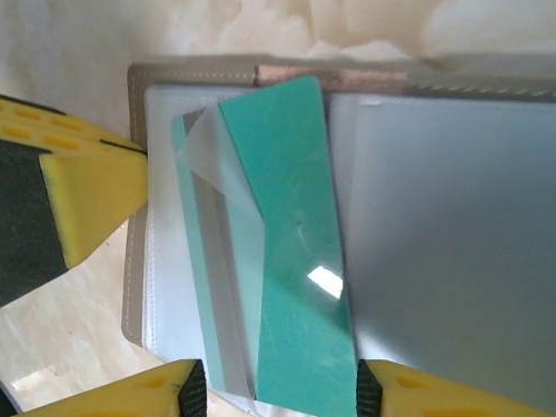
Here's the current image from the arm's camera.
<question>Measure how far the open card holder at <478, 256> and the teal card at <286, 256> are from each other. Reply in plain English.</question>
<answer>My estimate is 1.8 in.</answer>
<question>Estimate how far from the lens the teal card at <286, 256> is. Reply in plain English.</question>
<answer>It's roughly 4.5 in from the lens.</answer>
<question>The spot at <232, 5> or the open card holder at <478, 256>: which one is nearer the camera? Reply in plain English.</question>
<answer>Looks like the open card holder at <478, 256>.</answer>
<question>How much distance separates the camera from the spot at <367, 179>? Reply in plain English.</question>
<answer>Around 4.0 in.</answer>
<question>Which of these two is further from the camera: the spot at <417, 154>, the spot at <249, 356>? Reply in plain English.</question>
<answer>The farther one is the spot at <249, 356>.</answer>
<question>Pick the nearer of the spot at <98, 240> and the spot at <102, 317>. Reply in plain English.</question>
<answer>Should be the spot at <98, 240>.</answer>
